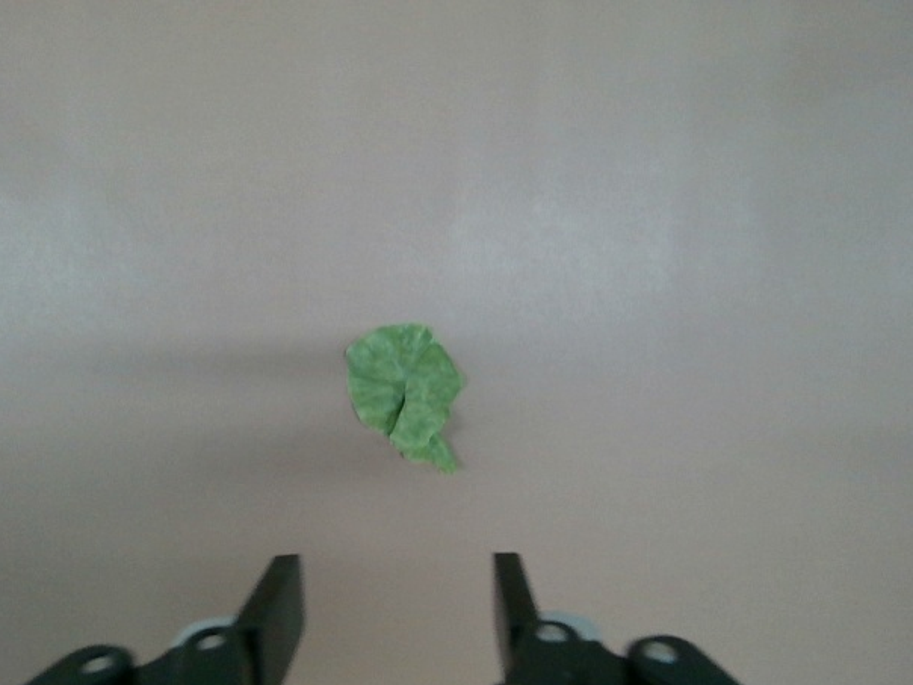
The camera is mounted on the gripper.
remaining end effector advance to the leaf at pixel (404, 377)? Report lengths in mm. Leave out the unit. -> 380
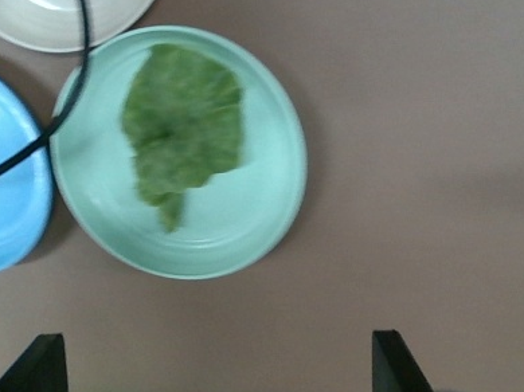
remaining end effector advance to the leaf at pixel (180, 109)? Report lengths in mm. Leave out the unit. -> 224
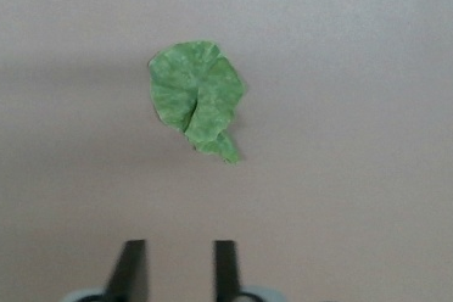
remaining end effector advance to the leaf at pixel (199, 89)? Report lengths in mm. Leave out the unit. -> 373
